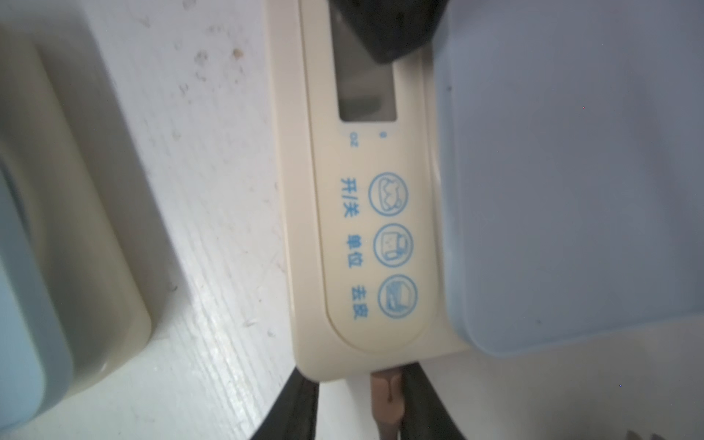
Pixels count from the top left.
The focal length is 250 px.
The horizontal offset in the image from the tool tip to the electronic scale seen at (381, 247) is 0.7 cm to the right.
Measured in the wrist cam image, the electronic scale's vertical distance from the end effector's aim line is 4.9 cm up.
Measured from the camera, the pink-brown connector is 7.7 cm away.
